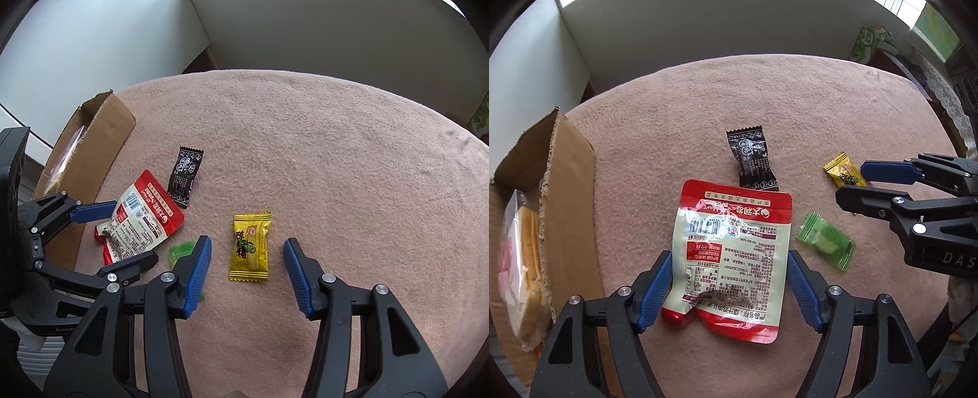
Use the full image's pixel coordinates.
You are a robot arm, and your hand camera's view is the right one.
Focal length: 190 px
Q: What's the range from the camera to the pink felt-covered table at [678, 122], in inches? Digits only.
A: 5.9
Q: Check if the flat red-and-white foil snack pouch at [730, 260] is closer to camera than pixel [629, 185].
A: Yes
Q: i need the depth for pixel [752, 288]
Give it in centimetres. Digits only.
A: 10.3
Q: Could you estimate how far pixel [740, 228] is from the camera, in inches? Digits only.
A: 4.6
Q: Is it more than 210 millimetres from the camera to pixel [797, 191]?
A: No
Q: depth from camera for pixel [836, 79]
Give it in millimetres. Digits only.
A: 181
